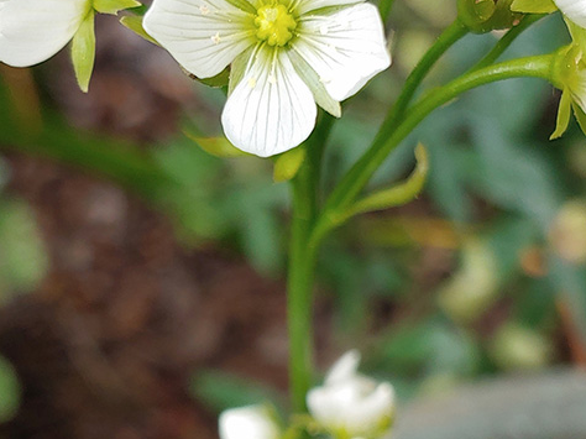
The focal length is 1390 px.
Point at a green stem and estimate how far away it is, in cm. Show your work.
Position in the image: (417, 119)
Opposite edges: (312, 235), (564, 48)
Size in the image = sqrt((564 - 312)^2 + (235 - 48)^2) = 314 px
True size: about 2.9 cm
Distance = focal length * true size / size in the image = 1390 * 2.9 / 314 = 12.8 cm
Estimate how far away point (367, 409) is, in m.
0.156
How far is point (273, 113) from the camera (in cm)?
12.3
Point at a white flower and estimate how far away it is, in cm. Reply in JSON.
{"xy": [273, 19], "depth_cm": 12.8}
